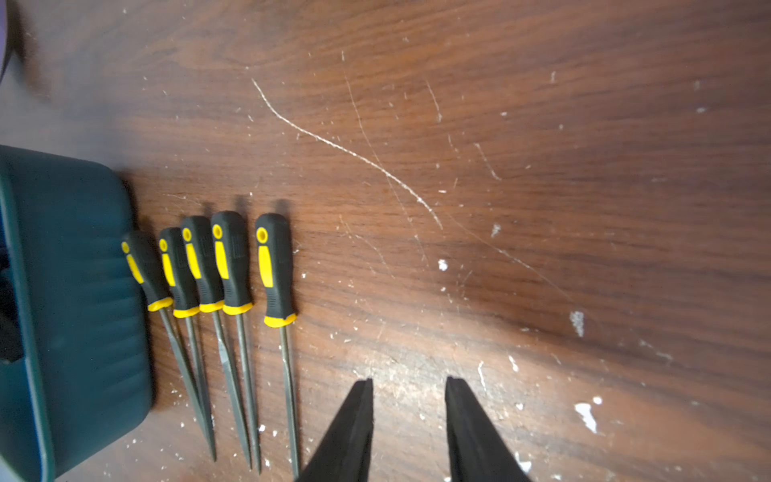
How far into the scene is the dark teal storage box at (76, 392), counting from the camera?
[A] 0.09 metres
[B] 0.41 metres
[C] 0.20 metres
[D] 0.04 metres
C
what's the forward distance to the thin shaft at (285, 344) from the fingertips along the tool axis
[A] 0.06 metres
[B] 0.09 metres
A
Q: lateral offset of the dark teal storage box at (76, 392) from the end effector's fingertips.
[A] left: 0.24 metres
[B] right: 0.24 metres
A
Horizontally speaking, is the thin shaft at (285, 344) right of the tool tip?
[A] Yes
[B] No
B
